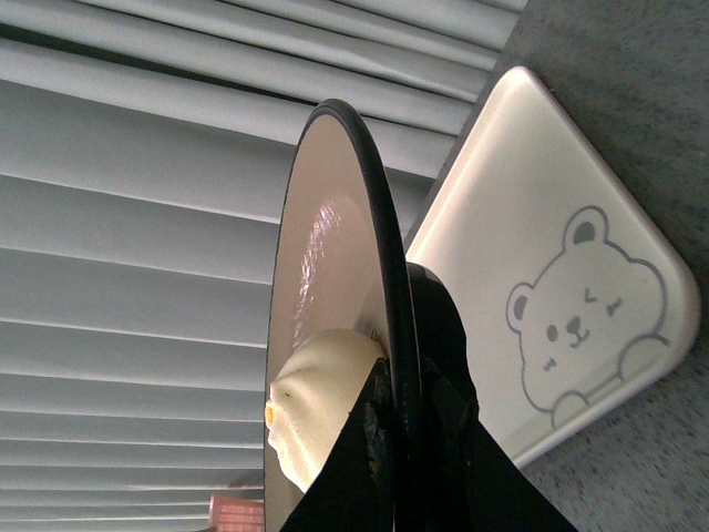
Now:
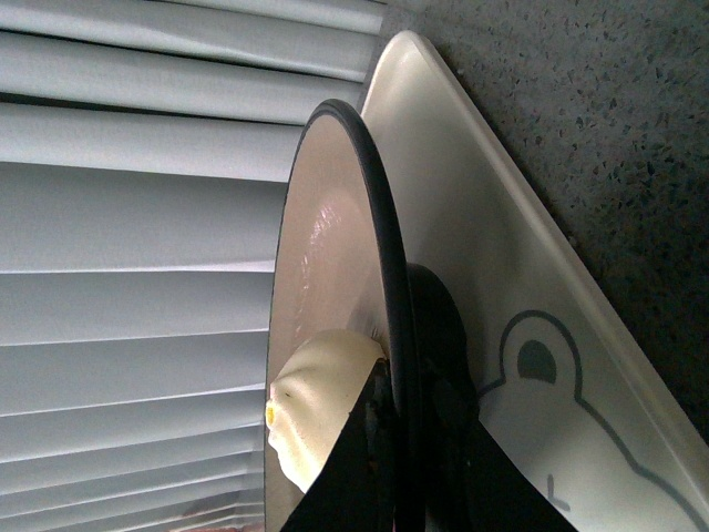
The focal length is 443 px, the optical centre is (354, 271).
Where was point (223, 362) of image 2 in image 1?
hidden
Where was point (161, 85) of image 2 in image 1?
[347, 88]
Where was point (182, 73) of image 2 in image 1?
[361, 82]
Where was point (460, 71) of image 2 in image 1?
[551, 89]
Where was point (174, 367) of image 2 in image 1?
hidden
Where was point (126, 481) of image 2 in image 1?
[198, 431]
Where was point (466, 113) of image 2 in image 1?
[555, 108]
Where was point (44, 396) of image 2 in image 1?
[175, 325]
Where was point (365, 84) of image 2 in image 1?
[477, 101]
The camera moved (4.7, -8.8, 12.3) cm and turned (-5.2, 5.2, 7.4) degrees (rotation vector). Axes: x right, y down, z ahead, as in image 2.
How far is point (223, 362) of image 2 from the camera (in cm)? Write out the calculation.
Match in image 1: hidden, so can't triangulate
Depth by eye ~ 57.7 cm
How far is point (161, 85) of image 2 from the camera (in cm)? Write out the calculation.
Match in image 1: (347, 88)
Lens distortion: small
With the camera's turn undone = (347, 88) rotated by (5.2, -5.2, -7.4) degrees = (278, 43)
Parallax in x = 278 - 161 = 117 px
Pixels from centre = 278 - 354 = -76 px
Depth = (focal length * move right - pixels from centre * move ahead) / parallax = (443 * 4.7 - (-76) * 12.3) / 117 = (2082.1 - (-934.8)) / 117 = 3016.9 / 117 = 25.8 cm
